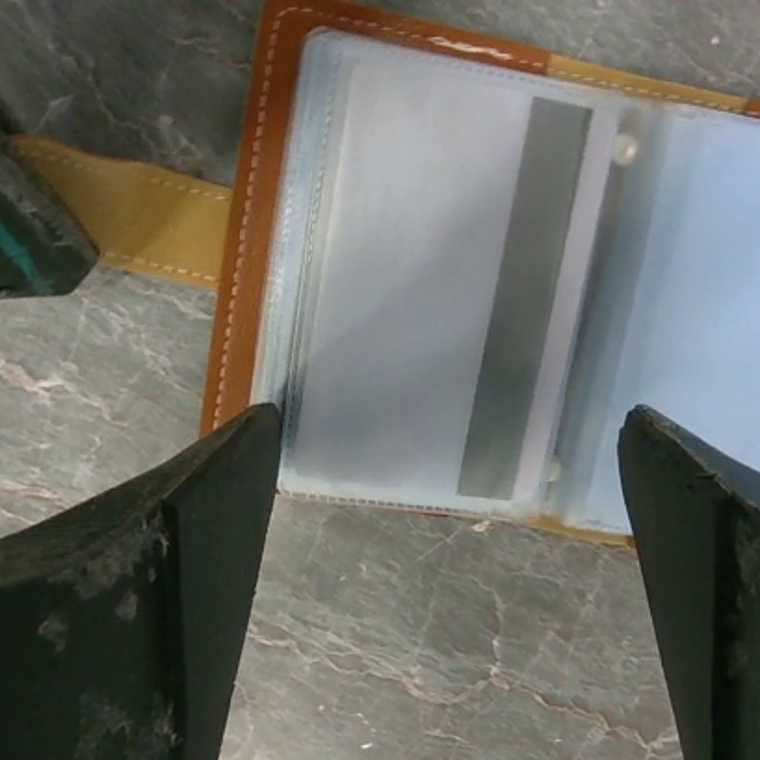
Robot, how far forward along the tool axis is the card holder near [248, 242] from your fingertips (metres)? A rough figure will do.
0.03 m forward.

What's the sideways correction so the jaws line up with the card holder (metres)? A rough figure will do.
Roughly 0.04 m left.

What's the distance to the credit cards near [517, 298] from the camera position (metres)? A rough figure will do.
Around 0.15 m.

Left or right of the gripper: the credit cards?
Right, that's it.

